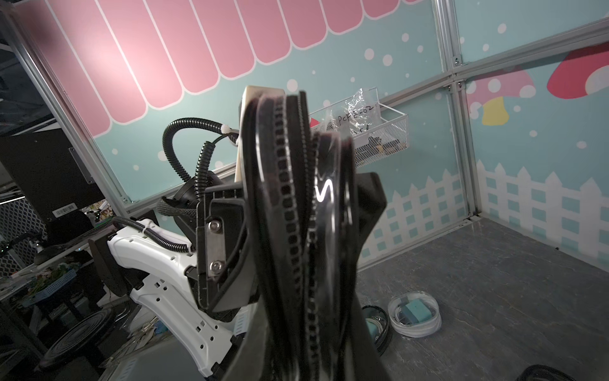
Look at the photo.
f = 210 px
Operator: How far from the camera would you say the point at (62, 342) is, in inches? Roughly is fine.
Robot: 48 in, roughly.
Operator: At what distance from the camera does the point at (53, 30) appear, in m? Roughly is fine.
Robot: Roughly 0.51 m from the viewpoint.
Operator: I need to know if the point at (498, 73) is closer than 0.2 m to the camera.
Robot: no
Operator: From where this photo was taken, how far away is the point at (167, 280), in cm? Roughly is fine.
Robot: 29 cm, roughly.
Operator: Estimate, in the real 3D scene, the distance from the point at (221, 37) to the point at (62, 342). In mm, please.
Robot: About 1789 mm.
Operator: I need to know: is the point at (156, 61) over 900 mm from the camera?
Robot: no
